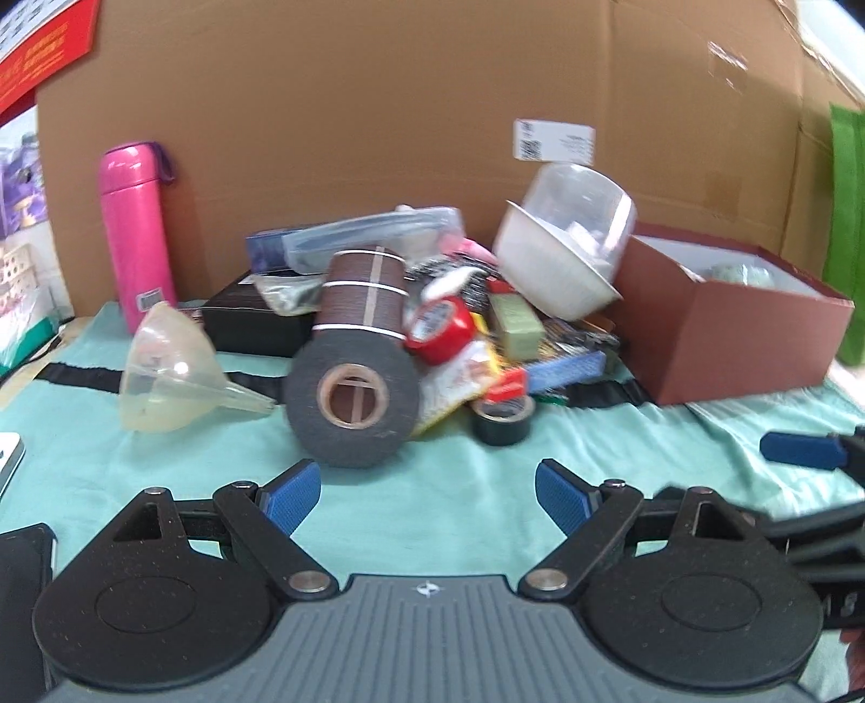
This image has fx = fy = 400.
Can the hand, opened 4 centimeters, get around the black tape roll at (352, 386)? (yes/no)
No.
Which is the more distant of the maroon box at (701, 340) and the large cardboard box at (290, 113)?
large cardboard box
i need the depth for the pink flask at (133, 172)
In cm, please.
27.3
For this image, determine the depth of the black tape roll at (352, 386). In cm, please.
22.7
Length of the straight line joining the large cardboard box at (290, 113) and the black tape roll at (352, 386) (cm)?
27.2
